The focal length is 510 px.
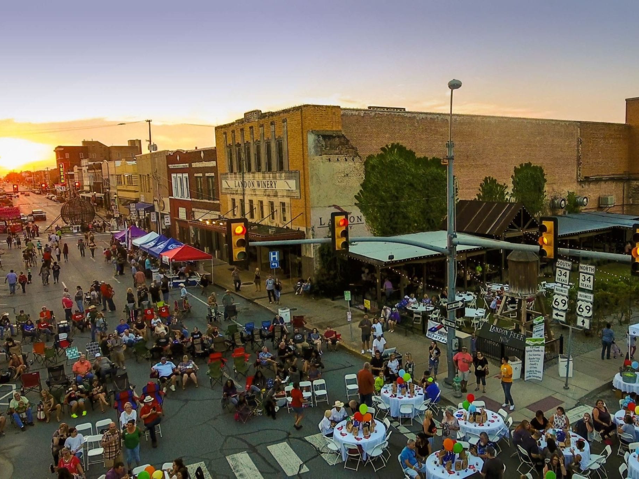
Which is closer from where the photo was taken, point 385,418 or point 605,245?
point 385,418

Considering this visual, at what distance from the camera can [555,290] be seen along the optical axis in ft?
50.7

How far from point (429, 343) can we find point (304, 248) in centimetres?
1250

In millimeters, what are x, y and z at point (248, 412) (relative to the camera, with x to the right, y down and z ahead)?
(-1962, 4792, 14000)

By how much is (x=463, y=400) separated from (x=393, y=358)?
2.37 meters

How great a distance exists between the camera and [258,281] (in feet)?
99.3

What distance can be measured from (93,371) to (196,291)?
14452 mm

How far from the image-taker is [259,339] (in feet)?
69.0

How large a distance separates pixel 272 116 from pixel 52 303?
56.3ft

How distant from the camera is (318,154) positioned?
29.8m

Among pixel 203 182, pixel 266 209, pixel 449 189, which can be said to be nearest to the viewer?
pixel 449 189

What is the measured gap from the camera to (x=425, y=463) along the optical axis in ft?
35.4

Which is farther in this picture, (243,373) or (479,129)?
(479,129)

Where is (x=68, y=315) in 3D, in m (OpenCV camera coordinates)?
(-11.81, 3.57, 23.64)

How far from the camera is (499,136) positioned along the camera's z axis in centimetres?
3855

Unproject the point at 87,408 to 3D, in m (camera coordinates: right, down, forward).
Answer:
(-6.95, 5.05, 15.04)

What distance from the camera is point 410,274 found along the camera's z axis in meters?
28.4

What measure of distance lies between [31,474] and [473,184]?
32.7m

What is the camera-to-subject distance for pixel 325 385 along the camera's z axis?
15.4 m

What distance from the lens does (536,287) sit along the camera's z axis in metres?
20.1

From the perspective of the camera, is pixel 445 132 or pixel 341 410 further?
pixel 445 132

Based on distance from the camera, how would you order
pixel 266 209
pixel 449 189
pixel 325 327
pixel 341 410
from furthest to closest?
pixel 266 209 → pixel 325 327 → pixel 449 189 → pixel 341 410

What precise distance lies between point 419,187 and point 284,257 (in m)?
10.1
